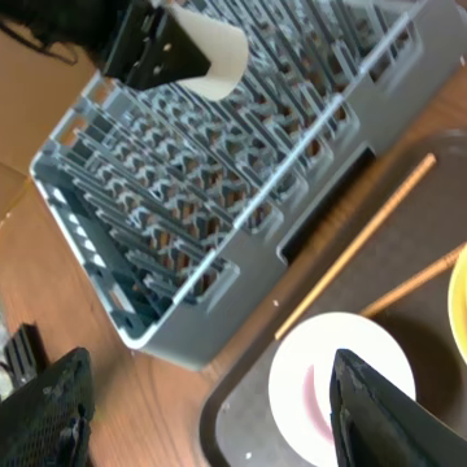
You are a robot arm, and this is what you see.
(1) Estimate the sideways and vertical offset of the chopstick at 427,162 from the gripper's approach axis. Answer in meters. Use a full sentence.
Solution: To center the chopstick at 427,162 on the tool axis, the gripper moves 0.22 m to the right and 0.04 m down.
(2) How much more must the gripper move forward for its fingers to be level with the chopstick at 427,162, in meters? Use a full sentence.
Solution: The fingertips would draw level with the chopstick at 427,162 after a forward move of 0.33 m.
